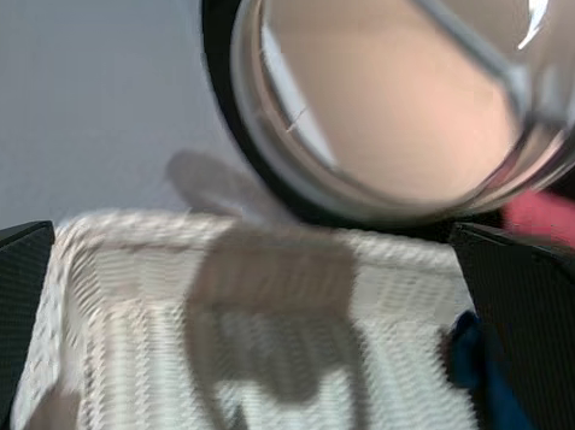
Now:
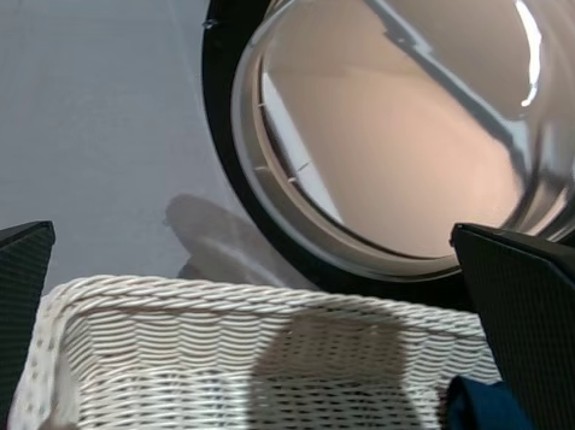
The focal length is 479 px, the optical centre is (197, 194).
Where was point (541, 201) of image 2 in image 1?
[535, 143]
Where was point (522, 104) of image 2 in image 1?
[519, 46]
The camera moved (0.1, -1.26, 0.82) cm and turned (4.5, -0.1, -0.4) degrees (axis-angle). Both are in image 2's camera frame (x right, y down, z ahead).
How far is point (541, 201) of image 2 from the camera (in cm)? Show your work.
Match in image 1: (535, 143)
Lens distortion: too large to triangulate
Depth ≈ 31.0 cm
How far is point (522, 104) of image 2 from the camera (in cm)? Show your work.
Match in image 1: (519, 46)
Lens distortion: too large to triangulate
Depth ≈ 30.7 cm
